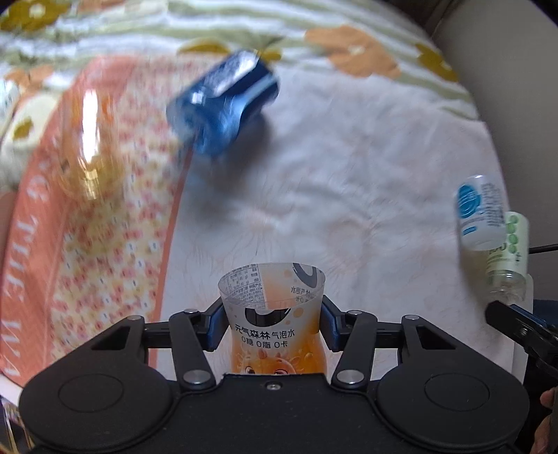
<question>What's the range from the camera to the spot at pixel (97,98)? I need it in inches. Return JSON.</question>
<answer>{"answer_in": 6.6}</answer>
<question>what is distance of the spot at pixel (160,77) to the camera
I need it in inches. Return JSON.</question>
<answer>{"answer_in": 9.0}</answer>
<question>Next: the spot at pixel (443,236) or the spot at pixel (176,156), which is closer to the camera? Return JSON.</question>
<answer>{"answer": "spot at pixel (176,156)"}</answer>
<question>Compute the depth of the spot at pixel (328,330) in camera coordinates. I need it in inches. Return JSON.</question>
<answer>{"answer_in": 4.4}</answer>
